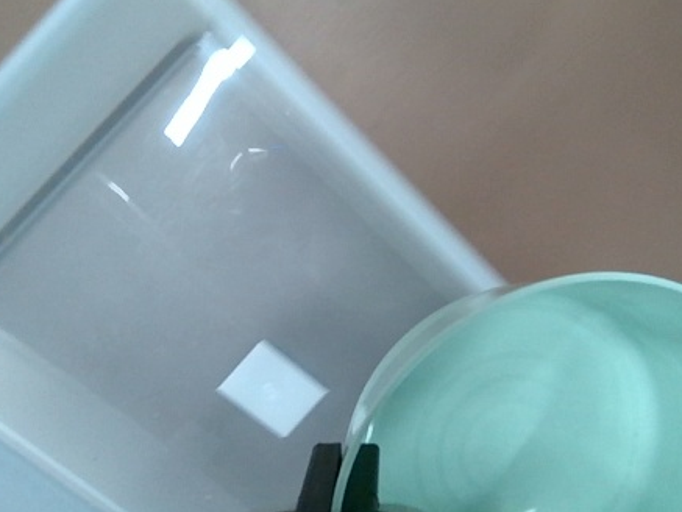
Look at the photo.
distance from camera to pixel [472, 21]? Give it in centimeters. Return JSON.
Answer:
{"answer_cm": 28.9}
Which is nearer to the camera, would you say: the bowl located at [596, 448] or pixel [486, 67]? Return JSON.
Answer:
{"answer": "bowl located at [596, 448]"}
Verify: pixel [598, 105] has smaller depth from the camera than pixel [436, 503]. Return JSON.
Answer:
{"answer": false}
distance the bowl located at [596, 448] and pixel [406, 141]
Give it in centimeters. Return JSON.
Answer:
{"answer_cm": 17.0}
